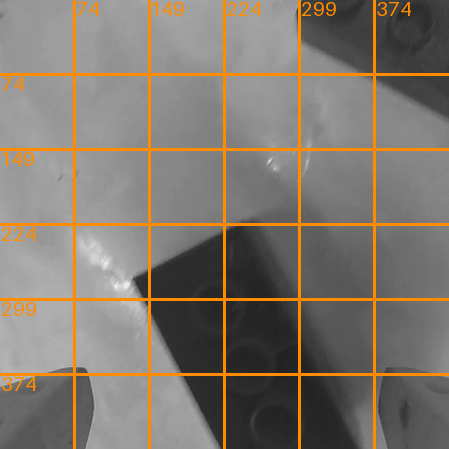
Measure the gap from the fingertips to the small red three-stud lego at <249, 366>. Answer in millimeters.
7 mm
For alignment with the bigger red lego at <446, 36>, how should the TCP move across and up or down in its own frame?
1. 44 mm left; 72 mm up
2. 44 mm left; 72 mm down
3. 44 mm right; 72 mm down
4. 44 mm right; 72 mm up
4
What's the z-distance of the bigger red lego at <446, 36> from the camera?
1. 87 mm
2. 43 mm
1
